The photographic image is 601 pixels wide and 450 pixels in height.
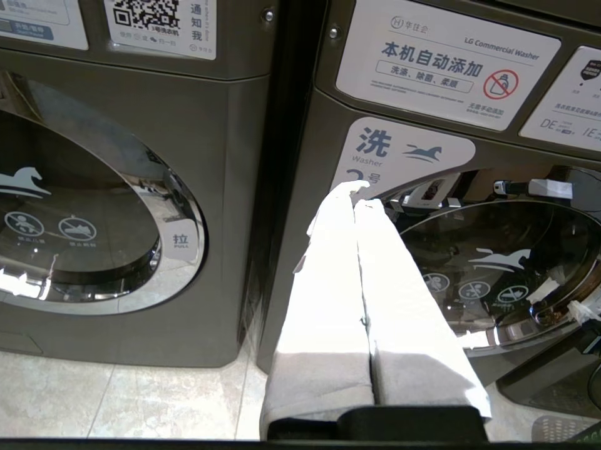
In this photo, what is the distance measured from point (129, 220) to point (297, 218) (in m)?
0.26

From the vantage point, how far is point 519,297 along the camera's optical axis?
75.1 centimetres

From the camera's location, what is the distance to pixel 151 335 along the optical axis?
0.95 meters

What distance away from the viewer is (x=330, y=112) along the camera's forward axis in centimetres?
46.8

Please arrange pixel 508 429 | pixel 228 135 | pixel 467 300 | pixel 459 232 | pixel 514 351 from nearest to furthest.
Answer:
pixel 228 135, pixel 459 232, pixel 467 300, pixel 514 351, pixel 508 429

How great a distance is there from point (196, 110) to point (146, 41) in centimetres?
8.9

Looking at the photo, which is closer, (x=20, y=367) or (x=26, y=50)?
(x=26, y=50)

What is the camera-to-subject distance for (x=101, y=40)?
0.40m

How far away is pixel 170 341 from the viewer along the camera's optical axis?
38.64 inches

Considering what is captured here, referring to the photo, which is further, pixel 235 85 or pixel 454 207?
pixel 454 207

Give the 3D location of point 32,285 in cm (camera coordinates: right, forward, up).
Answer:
(-50.5, 77.3, -11.3)

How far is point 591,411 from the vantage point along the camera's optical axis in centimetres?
112.8

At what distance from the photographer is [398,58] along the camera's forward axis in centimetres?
39.5

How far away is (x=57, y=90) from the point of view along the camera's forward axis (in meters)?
0.45

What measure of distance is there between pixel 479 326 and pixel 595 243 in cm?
30.5

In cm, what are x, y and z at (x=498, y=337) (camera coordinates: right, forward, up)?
(42.0, 86.1, -24.2)

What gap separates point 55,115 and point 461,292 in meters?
0.68

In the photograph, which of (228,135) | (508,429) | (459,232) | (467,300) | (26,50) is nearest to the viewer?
(26,50)

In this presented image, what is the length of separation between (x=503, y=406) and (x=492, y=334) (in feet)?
1.55

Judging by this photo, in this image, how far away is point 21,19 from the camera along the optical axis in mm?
382

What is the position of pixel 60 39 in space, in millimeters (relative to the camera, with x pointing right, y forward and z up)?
(-229, 394, 177)

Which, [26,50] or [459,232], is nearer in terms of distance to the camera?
[26,50]

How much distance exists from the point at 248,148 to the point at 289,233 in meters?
0.18
